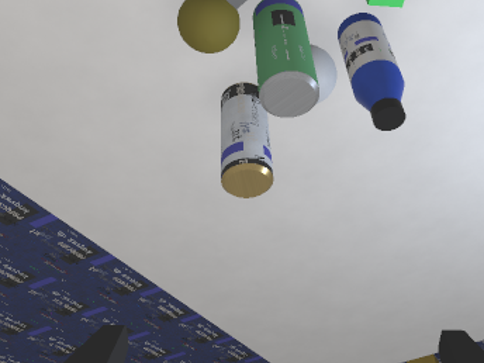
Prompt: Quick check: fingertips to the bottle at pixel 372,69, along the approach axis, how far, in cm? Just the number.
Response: 35.4

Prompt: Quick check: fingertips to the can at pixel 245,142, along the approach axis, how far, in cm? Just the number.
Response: 36.2

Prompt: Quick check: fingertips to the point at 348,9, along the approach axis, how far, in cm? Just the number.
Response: 44.2

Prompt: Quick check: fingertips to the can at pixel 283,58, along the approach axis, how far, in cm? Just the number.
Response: 32.2

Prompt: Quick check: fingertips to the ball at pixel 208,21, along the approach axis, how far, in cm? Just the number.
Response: 36.7

